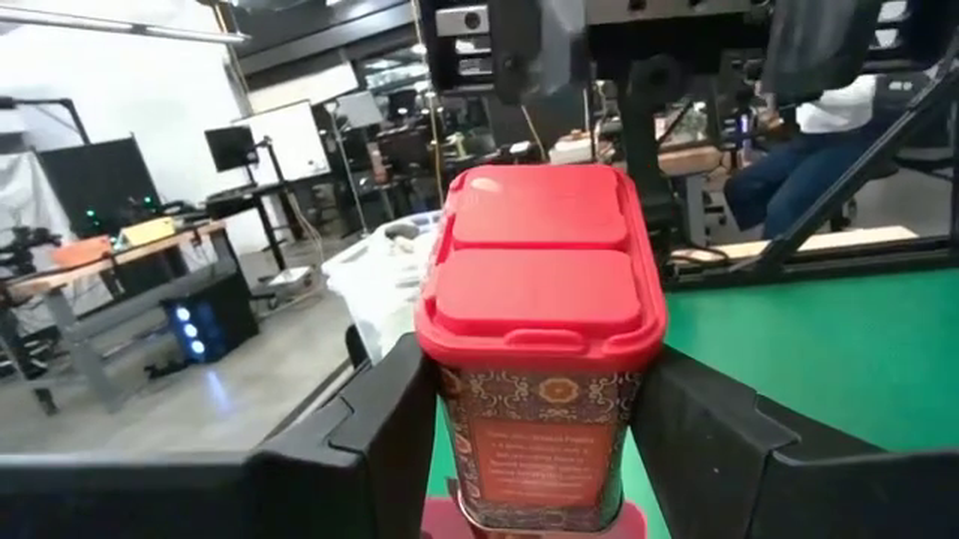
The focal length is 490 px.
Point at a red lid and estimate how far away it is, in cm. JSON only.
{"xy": [544, 292], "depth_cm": 9.0}
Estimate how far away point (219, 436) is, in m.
2.250
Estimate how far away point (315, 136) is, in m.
4.779
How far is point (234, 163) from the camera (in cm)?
374.9
